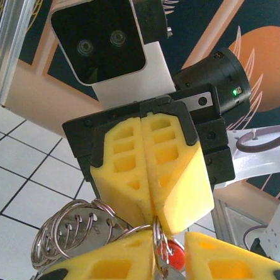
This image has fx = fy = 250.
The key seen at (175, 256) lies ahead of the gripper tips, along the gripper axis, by 7 mm.
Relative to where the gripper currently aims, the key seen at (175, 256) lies 2 mm right and 16 mm down.
